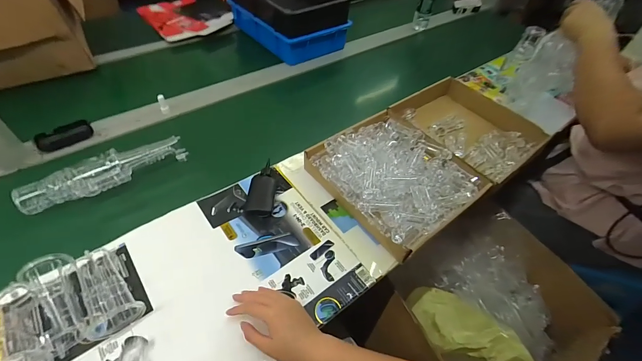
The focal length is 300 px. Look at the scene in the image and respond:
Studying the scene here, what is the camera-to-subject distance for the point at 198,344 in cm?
45.2

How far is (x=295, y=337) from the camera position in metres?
0.415

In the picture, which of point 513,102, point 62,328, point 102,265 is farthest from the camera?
point 513,102

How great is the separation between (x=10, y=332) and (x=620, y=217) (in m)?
1.218

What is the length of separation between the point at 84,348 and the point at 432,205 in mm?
616

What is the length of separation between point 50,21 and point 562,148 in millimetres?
1481

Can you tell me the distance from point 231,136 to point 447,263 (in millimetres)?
696

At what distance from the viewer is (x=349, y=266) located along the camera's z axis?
550mm

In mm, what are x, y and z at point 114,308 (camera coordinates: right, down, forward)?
(-294, 182, 432)

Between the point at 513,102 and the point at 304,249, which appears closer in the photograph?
the point at 304,249

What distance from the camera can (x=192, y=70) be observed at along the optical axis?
1.167m

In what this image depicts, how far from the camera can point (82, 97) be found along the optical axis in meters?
0.967

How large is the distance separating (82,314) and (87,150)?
0.436 m

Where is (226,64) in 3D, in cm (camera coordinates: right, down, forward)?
(-38.7, -47.5, 123.8)

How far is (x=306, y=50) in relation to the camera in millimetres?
1022

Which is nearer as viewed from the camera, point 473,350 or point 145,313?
point 145,313

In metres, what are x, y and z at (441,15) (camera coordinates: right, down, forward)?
(0.579, -0.796, 1.459)

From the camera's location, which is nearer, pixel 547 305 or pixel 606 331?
pixel 606 331

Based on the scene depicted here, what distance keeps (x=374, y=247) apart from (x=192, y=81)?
3.292 ft

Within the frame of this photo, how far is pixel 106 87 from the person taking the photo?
3.269ft

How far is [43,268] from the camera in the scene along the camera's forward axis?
46.0 cm

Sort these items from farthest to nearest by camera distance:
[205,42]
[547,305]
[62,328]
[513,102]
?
[205,42] > [513,102] > [547,305] > [62,328]

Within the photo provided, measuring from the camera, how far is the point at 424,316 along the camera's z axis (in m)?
0.686
